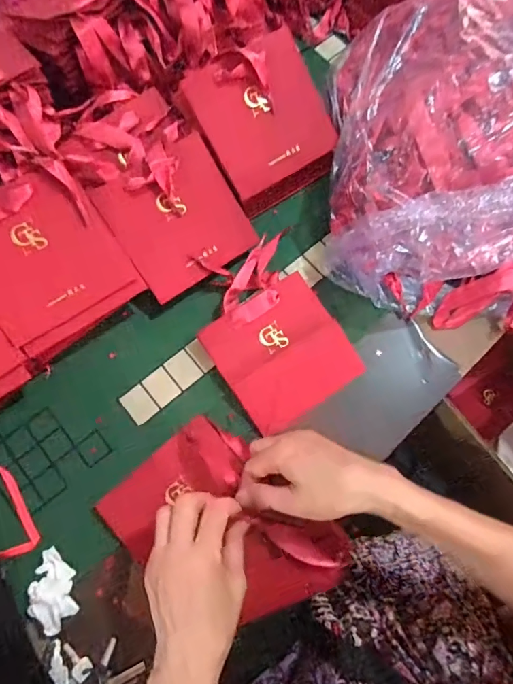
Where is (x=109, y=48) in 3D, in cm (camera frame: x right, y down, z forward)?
(-17.2, -34.4, 49.1)

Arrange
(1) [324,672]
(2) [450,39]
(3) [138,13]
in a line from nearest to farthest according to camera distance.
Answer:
(1) [324,672]
(2) [450,39]
(3) [138,13]

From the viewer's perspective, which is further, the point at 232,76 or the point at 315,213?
the point at 315,213

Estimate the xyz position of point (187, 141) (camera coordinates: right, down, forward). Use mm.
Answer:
(-78, -226, 473)

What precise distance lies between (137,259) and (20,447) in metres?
0.238

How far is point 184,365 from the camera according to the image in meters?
0.482

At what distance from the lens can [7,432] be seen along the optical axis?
452mm

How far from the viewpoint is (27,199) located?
16.36 inches

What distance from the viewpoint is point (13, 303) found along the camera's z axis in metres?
0.422

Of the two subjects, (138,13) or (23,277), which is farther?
(138,13)

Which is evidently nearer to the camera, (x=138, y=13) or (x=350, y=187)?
(x=350, y=187)

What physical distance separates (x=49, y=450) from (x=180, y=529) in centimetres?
20.5

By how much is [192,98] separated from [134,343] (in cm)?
27.9

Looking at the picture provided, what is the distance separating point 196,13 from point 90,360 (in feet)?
1.426

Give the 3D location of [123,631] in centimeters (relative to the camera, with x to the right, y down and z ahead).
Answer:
(-13.0, 28.3, 41.0)

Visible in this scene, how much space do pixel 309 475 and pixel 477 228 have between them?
29.2cm

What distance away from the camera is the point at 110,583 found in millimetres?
422

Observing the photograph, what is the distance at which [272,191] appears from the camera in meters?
0.498

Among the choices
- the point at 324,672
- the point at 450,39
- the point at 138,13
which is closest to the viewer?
the point at 324,672

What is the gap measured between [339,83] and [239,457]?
45.8 centimetres

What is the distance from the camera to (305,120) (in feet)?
1.586

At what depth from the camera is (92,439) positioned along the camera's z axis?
18.06 inches

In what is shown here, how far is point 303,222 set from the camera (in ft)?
1.748
